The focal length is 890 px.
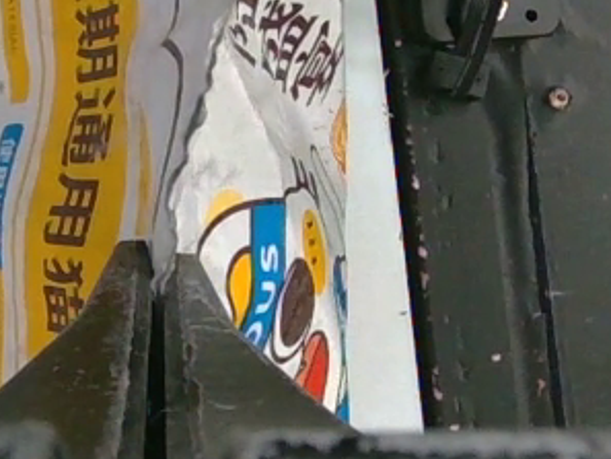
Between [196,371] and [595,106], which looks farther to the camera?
[595,106]

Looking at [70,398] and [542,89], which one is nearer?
[70,398]

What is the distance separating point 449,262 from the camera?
43.8 cm

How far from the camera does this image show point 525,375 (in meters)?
0.45

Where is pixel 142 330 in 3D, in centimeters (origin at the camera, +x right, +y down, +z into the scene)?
(-2.0, 1.2, 10.6)

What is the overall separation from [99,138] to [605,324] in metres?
0.35

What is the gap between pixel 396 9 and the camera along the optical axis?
0.43m

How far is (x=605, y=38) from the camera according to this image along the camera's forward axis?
0.46m

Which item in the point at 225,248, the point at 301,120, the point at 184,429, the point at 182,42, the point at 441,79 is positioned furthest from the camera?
the point at 441,79

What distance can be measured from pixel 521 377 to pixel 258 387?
375 mm

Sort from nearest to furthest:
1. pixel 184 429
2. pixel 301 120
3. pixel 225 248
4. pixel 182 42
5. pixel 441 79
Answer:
pixel 184 429 → pixel 182 42 → pixel 225 248 → pixel 301 120 → pixel 441 79

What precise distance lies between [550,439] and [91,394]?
0.06 metres

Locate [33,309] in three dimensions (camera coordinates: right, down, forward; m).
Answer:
(-0.055, 0.016, 0.175)

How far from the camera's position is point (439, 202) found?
437 mm

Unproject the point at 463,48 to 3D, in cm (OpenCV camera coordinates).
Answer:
(7.3, -8.6, 42.9)

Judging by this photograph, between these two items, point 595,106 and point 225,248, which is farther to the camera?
point 595,106

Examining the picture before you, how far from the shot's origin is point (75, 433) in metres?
0.07

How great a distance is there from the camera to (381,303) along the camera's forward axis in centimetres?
43.2

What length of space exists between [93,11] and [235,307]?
0.07 m

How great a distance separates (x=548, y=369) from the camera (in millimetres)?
448

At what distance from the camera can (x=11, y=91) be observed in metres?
0.19

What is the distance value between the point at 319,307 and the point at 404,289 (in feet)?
0.68

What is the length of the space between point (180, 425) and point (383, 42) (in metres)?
0.37
